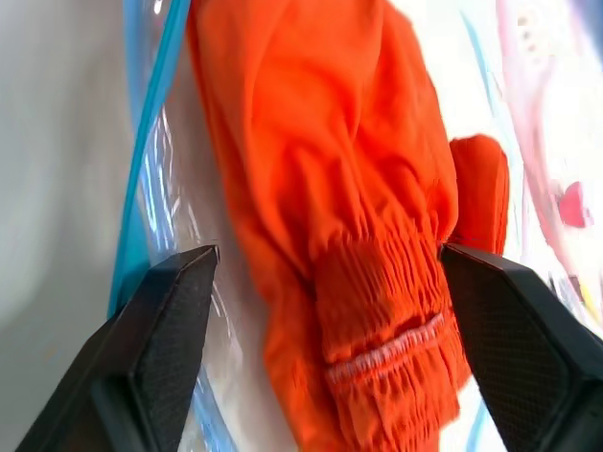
- How far does the camera sit from the point at (537,421)? Report lengths in centimetres. Round it. Write numbers in words.
- seven centimetres
- What depth would a depth sensor at the camera report for the point at (387,235)? Report lengths in centimetres. Round it. Write numbers in words.
- eleven centimetres
- Quick one: depth of the point at (185,386)? Report lengths in centimetres. Round it. Write numbers in words.
- eight centimetres
